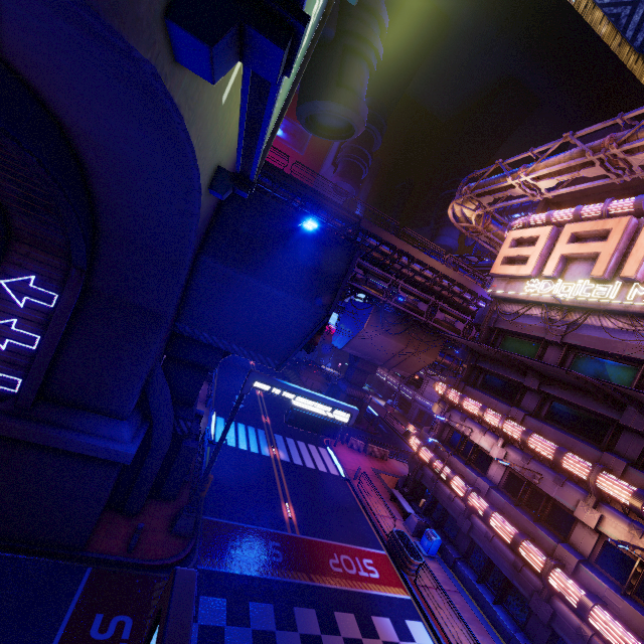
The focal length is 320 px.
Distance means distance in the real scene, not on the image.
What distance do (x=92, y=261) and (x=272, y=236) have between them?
5440 mm

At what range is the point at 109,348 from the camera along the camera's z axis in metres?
10.4

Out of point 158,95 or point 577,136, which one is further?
point 577,136

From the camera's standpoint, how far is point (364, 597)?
47.3 ft

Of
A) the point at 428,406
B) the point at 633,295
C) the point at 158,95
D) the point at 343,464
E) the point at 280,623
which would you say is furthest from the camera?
the point at 428,406

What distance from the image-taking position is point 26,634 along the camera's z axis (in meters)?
8.40

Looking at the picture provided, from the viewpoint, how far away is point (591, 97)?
2484 inches

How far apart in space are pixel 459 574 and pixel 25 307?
24.0 meters

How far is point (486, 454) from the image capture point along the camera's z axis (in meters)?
20.5

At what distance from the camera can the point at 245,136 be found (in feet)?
16.4

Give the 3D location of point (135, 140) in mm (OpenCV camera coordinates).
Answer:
(-2966, -2886, 5117)

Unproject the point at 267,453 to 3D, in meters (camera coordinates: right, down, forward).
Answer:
(-3.91, 9.35, 22.94)

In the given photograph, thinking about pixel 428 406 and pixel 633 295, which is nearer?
pixel 633 295

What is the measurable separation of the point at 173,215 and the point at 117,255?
3056mm

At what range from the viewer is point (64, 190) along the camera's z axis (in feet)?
22.2

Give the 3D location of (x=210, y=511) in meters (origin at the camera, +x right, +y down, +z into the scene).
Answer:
(-5.28, 9.01, 15.29)

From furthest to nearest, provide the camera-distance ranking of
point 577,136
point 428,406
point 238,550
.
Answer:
1. point 428,406
2. point 577,136
3. point 238,550

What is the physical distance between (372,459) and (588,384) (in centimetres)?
1967

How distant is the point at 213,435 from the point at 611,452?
21952 millimetres

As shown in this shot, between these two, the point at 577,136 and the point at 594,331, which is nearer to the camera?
the point at 594,331

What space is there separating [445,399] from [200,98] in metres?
24.0

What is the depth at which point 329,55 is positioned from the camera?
34.6ft

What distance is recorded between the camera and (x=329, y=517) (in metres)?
18.9
